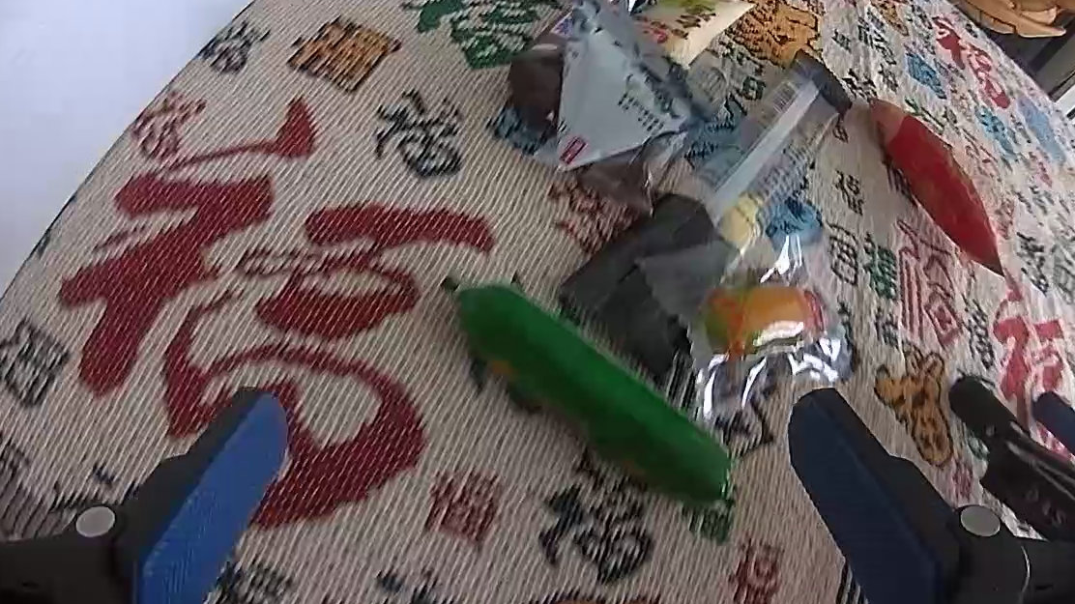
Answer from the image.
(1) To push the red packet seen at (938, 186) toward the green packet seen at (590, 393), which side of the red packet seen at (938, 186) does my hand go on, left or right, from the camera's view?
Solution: Right.
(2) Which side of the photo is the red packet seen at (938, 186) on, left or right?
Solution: Right.
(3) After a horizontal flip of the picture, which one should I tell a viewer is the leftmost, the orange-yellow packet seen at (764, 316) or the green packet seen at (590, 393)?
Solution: The orange-yellow packet.
